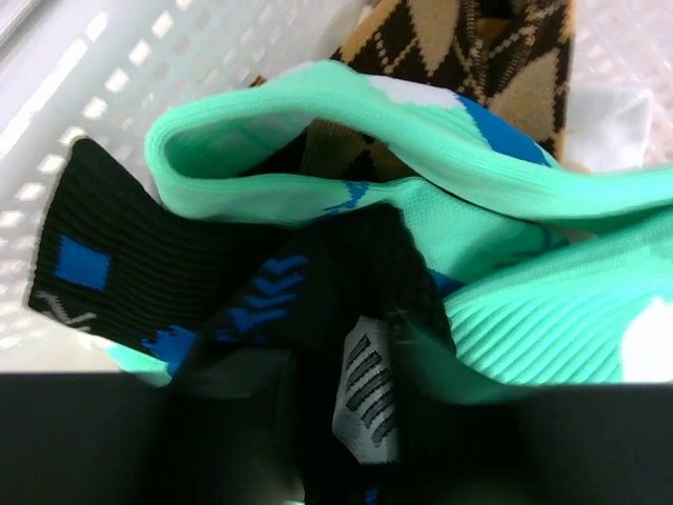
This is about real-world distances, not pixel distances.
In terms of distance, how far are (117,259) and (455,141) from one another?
10.9 centimetres

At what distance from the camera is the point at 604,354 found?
14.6 cm

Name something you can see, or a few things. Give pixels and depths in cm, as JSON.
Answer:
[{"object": "brown sock", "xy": [452, 43], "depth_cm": 15.7}, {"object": "mint sock", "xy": [505, 201], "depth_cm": 11.3}]

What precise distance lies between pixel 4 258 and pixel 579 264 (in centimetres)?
19.8

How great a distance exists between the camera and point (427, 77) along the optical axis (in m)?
0.16

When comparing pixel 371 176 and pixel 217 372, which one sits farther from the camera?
pixel 371 176

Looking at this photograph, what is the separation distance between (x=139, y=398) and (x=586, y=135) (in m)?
0.23

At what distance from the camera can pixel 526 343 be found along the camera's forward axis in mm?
144

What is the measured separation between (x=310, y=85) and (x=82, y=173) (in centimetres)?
7.6

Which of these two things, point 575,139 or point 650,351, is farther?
point 575,139

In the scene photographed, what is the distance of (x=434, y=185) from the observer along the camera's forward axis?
0.13m

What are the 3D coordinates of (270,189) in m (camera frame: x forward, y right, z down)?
(0.115, -0.020, -0.018)

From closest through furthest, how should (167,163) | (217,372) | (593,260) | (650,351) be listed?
(217,372) → (167,163) → (593,260) → (650,351)

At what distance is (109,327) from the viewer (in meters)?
0.14

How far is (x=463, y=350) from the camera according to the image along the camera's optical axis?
14.9 cm

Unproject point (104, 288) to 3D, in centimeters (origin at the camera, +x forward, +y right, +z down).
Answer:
(13.5, -7.9, 1.2)

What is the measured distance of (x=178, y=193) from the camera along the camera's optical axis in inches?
4.36

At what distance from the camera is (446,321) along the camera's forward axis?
0.13m
